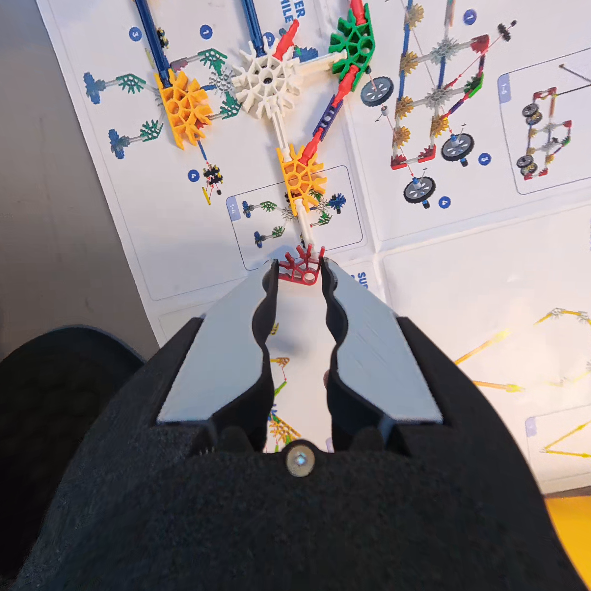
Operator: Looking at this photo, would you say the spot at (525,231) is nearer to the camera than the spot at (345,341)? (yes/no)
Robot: no
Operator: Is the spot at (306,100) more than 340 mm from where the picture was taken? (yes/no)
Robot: no
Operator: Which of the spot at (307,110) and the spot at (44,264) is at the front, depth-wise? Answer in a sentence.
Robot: The closer one is the spot at (307,110).
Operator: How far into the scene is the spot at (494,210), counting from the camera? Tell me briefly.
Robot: Maybe 149 mm.
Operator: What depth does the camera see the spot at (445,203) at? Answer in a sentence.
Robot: The spot at (445,203) sits about 150 mm away.
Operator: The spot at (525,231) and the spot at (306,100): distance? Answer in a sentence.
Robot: It comes to 147 mm.
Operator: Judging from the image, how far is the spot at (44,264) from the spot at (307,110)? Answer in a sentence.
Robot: That's roughly 184 mm.
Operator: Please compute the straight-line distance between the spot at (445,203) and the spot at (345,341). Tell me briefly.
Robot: About 119 mm.
